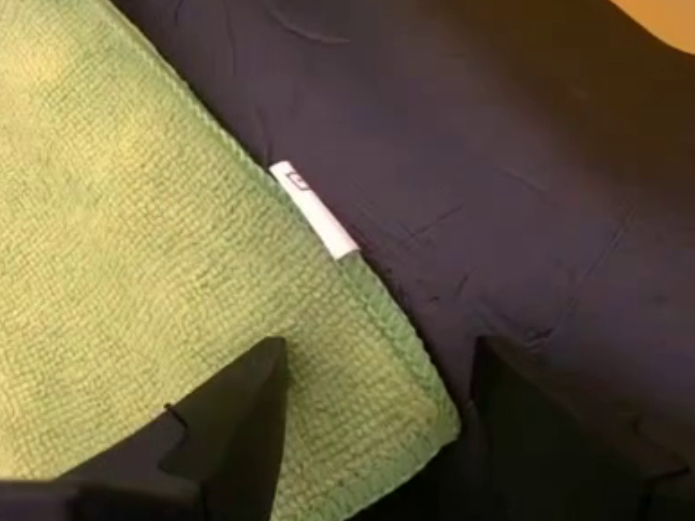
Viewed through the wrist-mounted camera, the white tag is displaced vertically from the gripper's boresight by 0.022 m up.
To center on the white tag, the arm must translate left.
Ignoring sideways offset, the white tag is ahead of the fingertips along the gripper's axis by 0.024 m.
